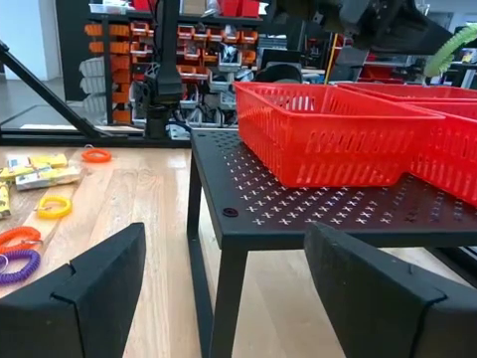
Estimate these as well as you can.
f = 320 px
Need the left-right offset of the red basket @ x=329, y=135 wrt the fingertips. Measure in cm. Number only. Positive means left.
-8
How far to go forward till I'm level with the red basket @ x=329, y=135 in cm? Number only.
11
